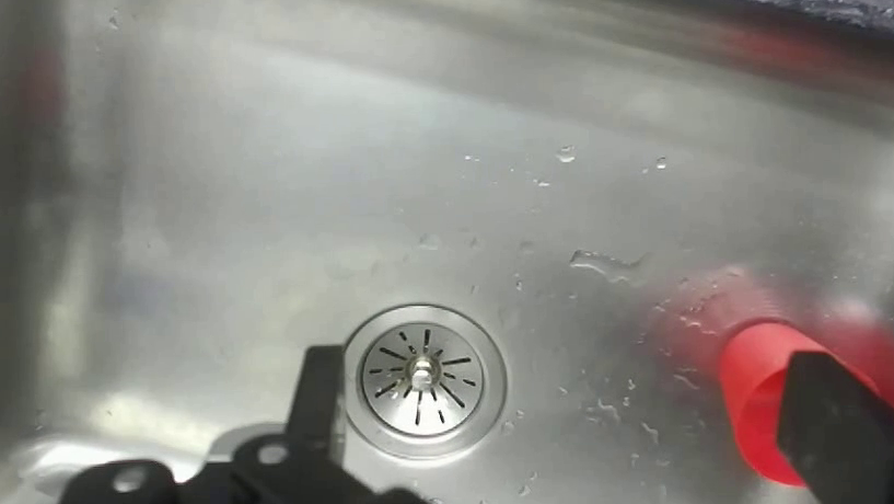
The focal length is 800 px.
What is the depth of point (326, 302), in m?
0.523
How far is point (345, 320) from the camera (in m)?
0.526
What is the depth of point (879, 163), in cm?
45.5
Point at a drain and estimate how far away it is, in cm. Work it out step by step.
Location: (422, 356)
Edge pixels: (357, 383), (504, 380)
Size in pixels = √((504 − 357)² + (383 − 380)²) = 147 px
Actual size ≈ 9.8 cm
Distance from the camera = focal length × actual size / size in pixels = 800 × 9.8 / 147 = 53.3 cm
